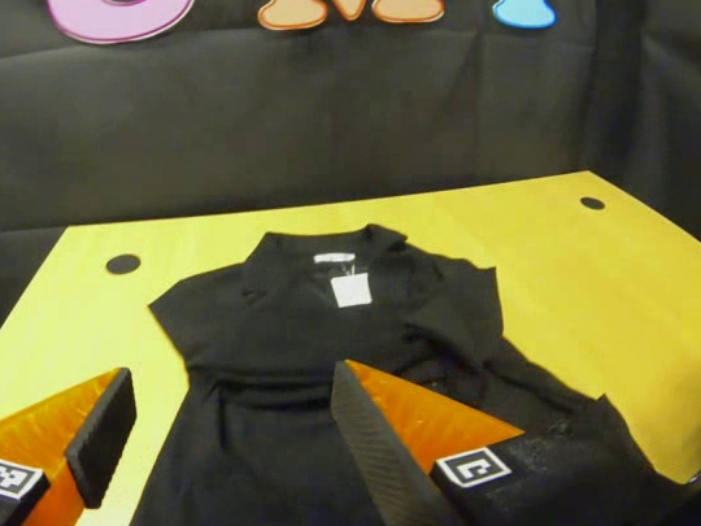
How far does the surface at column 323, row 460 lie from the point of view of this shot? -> Approximately 28.6 cm.
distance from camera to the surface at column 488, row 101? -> Approximately 69.4 cm.
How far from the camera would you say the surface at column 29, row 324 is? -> Approximately 37.2 cm.
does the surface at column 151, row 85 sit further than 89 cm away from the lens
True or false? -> False.
